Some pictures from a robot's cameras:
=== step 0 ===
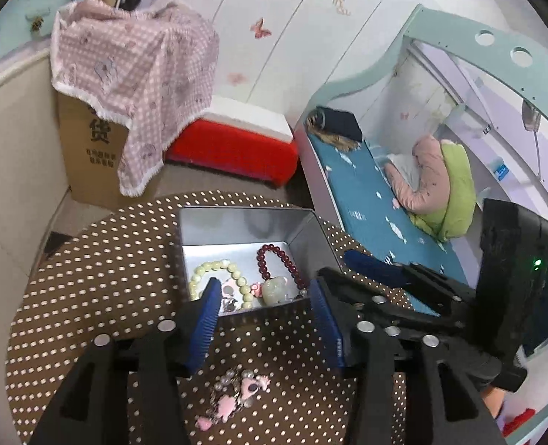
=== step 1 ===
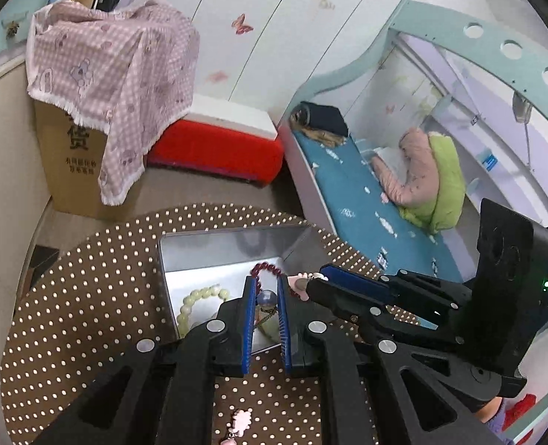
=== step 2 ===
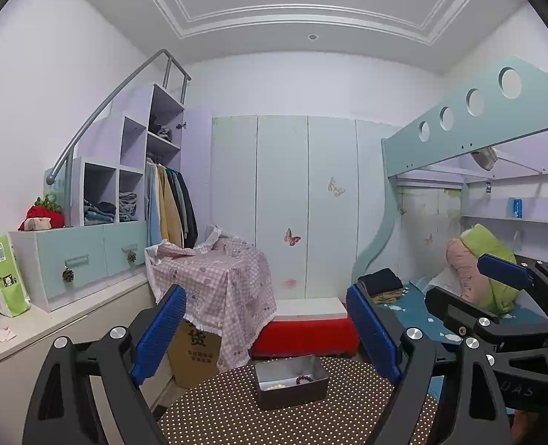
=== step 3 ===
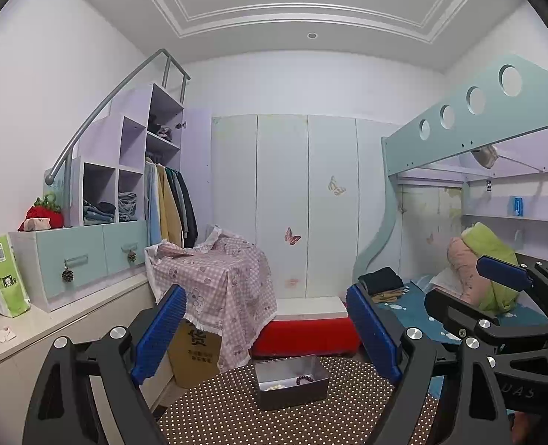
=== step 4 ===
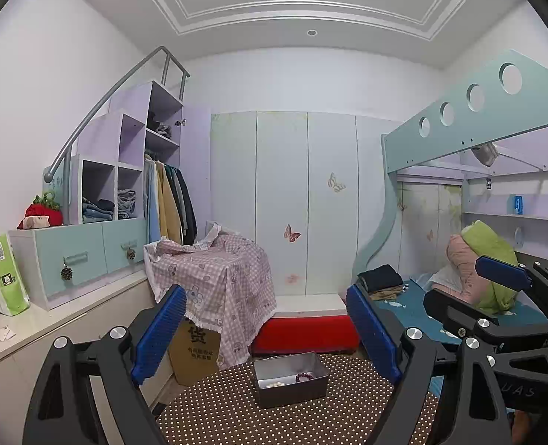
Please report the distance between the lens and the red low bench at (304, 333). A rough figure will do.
Approximately 56 in.

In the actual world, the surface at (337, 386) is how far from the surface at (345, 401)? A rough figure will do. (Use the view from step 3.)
Approximately 2 in.

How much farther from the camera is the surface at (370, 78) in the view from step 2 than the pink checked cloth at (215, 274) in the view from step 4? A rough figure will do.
26 in.

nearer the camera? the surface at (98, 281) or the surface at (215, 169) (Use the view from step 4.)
The surface at (98, 281).

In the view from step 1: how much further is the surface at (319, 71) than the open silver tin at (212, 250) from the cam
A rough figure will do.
Approximately 41 in.

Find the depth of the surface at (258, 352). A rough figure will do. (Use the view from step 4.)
Approximately 57 in.

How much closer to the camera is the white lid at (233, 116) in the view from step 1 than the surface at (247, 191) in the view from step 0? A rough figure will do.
10 in.

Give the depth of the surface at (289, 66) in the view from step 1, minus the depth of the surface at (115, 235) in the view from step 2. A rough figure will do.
10 in.

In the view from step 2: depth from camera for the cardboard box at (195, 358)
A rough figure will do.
Approximately 42 in.

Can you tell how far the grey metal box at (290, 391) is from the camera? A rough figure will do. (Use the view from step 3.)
Approximately 14 in.

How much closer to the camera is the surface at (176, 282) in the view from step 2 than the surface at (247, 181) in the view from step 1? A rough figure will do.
17 in.

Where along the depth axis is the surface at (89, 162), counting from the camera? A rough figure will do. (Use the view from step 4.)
Approximately 29 in.

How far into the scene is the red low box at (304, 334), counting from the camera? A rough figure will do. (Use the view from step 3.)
Approximately 56 in.

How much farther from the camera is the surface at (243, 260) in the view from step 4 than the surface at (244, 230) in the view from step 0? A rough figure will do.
41 in.

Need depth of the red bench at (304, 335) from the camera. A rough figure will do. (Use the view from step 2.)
Approximately 56 in.

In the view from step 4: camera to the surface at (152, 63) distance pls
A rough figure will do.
Approximately 63 in.

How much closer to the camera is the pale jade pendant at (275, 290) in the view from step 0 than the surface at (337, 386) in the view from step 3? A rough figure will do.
7 in.

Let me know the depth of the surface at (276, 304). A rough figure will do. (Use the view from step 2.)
Approximately 66 in.

